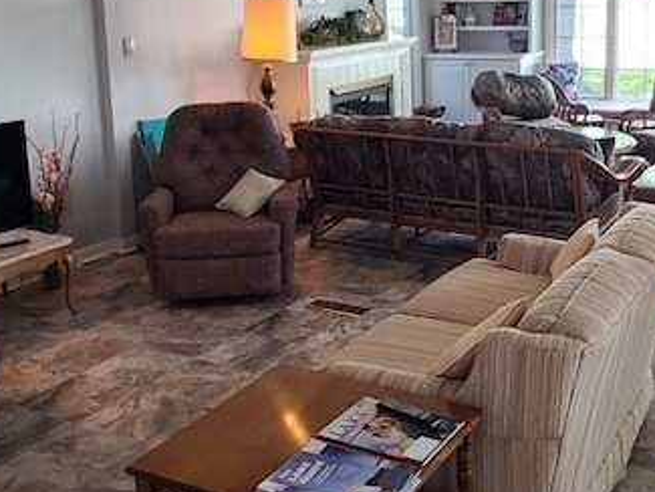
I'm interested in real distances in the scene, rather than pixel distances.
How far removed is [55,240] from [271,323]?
117 cm

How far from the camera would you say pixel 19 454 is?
3.39 meters

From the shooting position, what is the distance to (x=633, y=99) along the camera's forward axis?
8.81 m

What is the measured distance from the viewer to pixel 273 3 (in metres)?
5.91

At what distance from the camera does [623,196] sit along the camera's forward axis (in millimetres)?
4609

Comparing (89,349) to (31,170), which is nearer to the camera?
(89,349)

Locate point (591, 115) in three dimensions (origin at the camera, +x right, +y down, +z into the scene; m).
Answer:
(2.43, -1.20, 7.96)

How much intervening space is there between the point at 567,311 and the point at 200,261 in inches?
109

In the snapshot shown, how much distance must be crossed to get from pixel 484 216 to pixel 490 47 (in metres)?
4.97

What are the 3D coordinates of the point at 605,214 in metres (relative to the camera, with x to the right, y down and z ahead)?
(1.45, -0.16, 4.53)

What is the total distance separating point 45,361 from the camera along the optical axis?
13.8 ft

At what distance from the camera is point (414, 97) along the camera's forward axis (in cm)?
943

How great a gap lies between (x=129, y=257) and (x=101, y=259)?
0.17 m

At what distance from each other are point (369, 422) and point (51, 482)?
1.51m

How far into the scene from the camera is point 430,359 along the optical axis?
2.86m

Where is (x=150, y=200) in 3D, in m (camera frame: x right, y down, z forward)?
(-0.95, -0.25, 4.84)

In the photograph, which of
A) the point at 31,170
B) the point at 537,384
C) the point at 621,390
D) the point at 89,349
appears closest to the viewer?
the point at 537,384

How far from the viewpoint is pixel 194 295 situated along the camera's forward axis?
477cm

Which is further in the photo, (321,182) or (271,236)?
(321,182)

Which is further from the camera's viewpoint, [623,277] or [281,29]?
[281,29]

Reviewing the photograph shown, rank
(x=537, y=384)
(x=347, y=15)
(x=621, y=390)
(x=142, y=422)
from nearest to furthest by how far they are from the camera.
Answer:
(x=537, y=384), (x=621, y=390), (x=142, y=422), (x=347, y=15)

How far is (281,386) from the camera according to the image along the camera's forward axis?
245 cm

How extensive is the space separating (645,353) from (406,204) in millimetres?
2505
